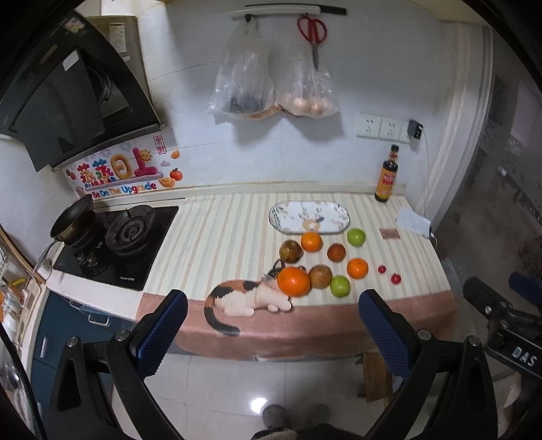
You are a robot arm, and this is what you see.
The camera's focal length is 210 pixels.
Query: What depth would a depth sensor at the camera report for the spot at pixel (121, 272)? Use a full sentence.
Result: By my estimate, the spot at pixel (121, 272) is 568 mm from the camera.
Query: Are the camera and the spot at pixel (248, 309) more than 800 mm apart?
Result: Nope.
Query: Is the spot at pixel (183, 221) out past 310 mm from the camera?
Result: Yep.
